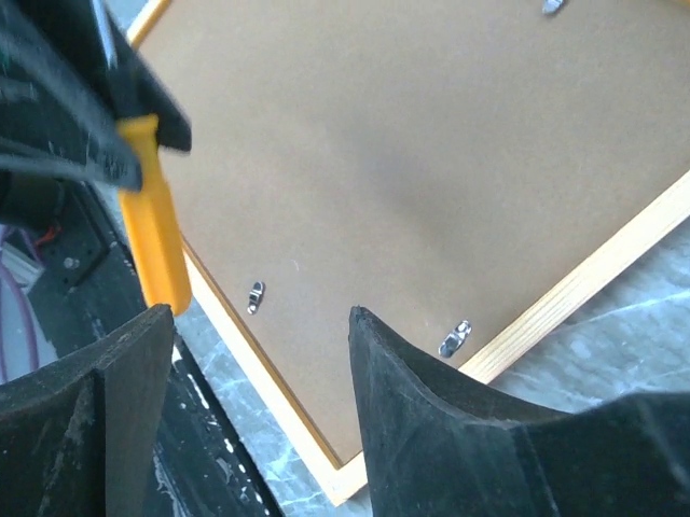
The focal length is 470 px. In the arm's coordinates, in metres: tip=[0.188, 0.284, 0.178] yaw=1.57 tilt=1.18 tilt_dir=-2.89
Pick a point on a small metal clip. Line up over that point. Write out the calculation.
Small metal clip: pixel (452, 344)
Spot straight below the gripper: (404, 340)
Offset right in the image ~ 0.028 m
Offset up in the image ~ -0.003 m
Image right, in the arm's axes = (cos(yaw), sin(yaw)) = (cos(1.57), sin(1.57)) = (0.001, 1.000)
Image up, in the arm's axes = (-sin(yaw), cos(yaw)) = (-1.000, 0.001)
Move = offset right * image right + offset up * image up = 0.028 * (0.001, 1.000) + (-0.003) * (-1.000, 0.001) = (0.003, 0.028) m
Goal = tip + move = (0.188, 0.284) + (0.003, 0.028) = (0.191, 0.312) m
Length of the move = sqrt(0.003**2 + 0.028**2) = 0.028 m
Lined up already (within 0.02 m)? 0.028 >= 0.02, so no
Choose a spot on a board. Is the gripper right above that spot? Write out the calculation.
Board: pixel (436, 166)
Spot straight below the gripper: (404, 340)
Offset right in the image ~ 0.028 m
Offset up in the image ~ 0.104 m
Image right, in the arm's axes = (cos(yaw), sin(yaw)) = (cos(1.57), sin(1.57)) = (0.001, 1.000)
Image up, in the arm's axes = (-sin(yaw), cos(yaw)) = (-1.000, 0.001)
Move = offset right * image right + offset up * image up = 0.028 * (0.001, 1.000) + 0.104 * (-1.000, 0.001) = (-0.104, 0.028) m
Goal = tip + move = (0.188, 0.284) + (-0.104, 0.028) = (0.084, 0.312) m
Length of the move = sqrt((-0.104)**2 + 0.028**2) = 0.108 m
Lined up (within 0.02 m)? 0.108 >= 0.02, so no
